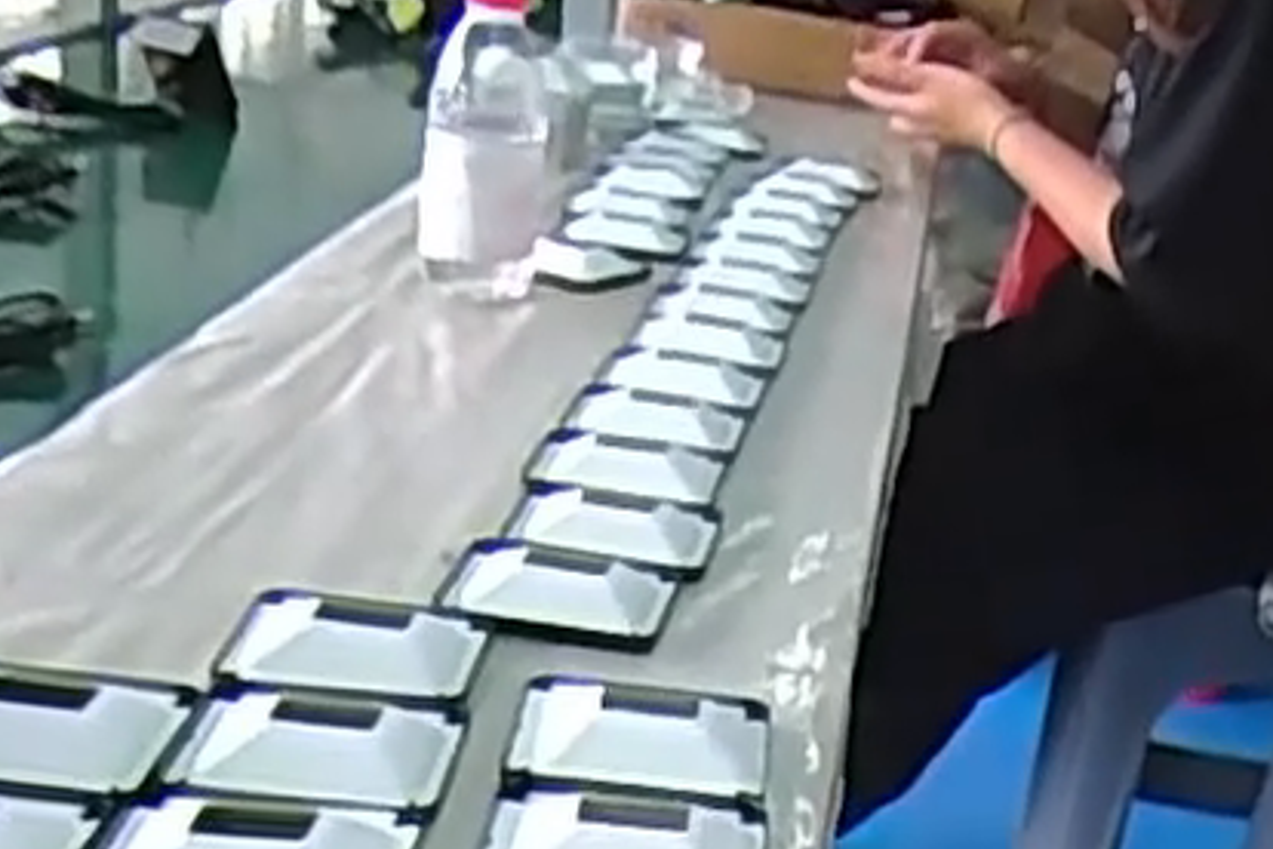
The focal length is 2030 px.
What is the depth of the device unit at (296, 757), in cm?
58.9
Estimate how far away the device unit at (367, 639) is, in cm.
65.0
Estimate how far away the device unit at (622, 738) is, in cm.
62.4
